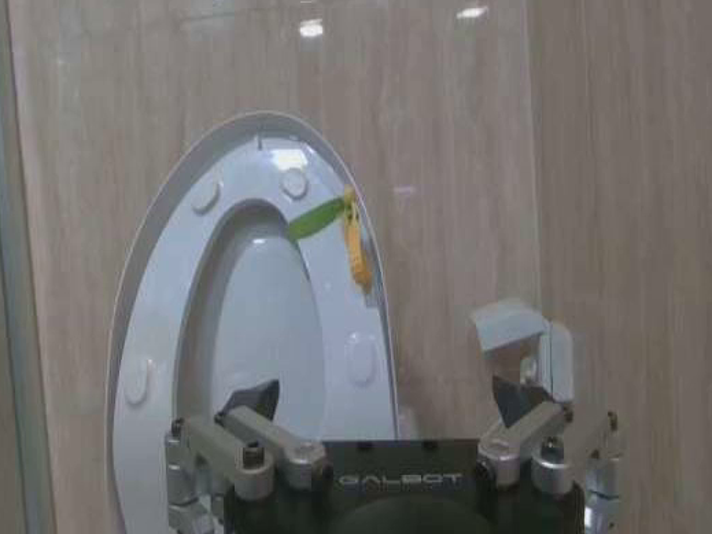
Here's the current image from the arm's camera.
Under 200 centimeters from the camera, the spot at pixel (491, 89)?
yes
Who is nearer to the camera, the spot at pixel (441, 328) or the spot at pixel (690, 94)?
The spot at pixel (690, 94) is closest.
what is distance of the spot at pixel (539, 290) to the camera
Looks like 86.8 centimeters.
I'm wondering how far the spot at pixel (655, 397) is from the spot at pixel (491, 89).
About 53.7 centimeters apart.
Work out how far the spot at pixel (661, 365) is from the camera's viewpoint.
47.9 centimeters from the camera.
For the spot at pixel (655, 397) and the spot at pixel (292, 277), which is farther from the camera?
The spot at pixel (292, 277) sits farther back.
